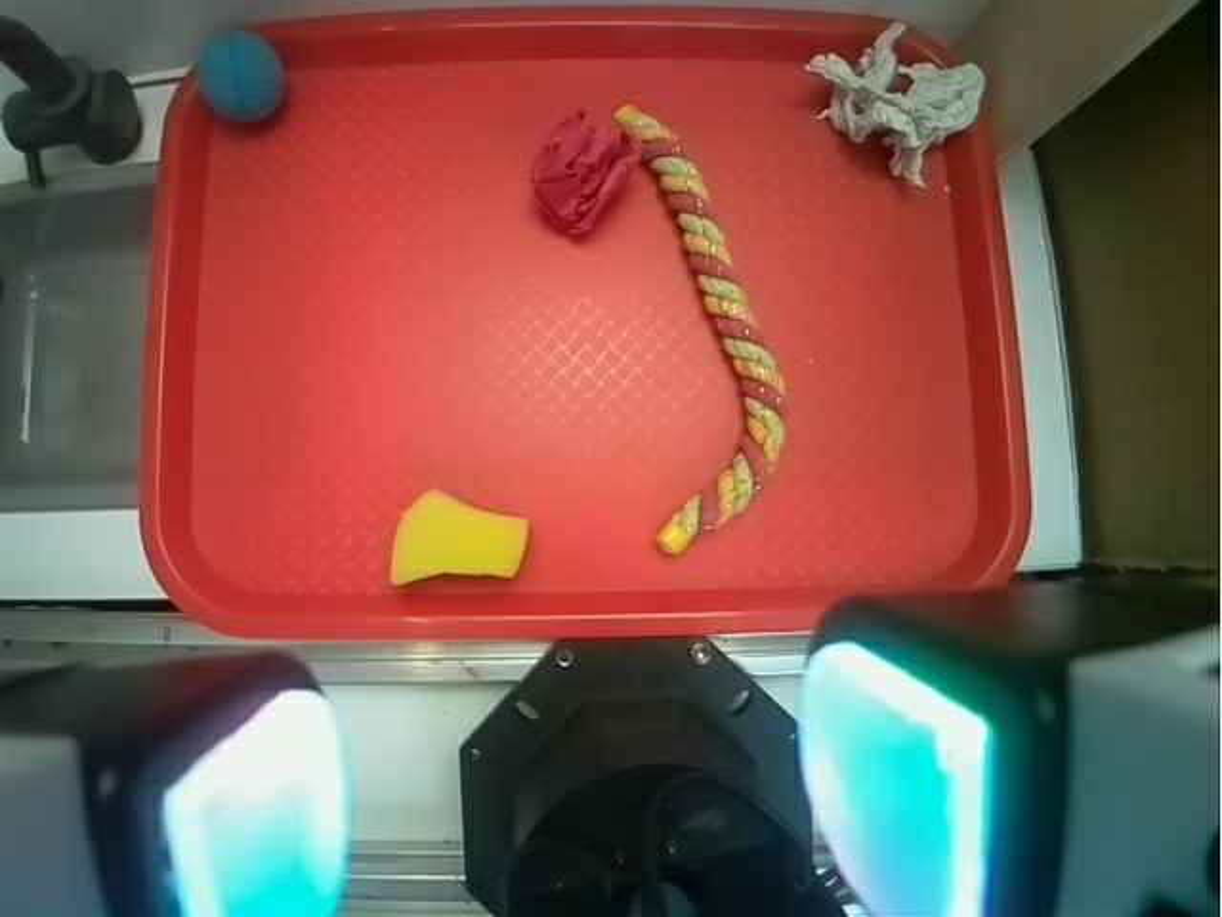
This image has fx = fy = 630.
1. Which appears later when sweeping across the photo from left to right, the faucet or the yellow sponge?
the yellow sponge
2. Suppose the image is rotated so its left edge becomes the top edge. Would the faucet be above or below the yellow sponge?
above
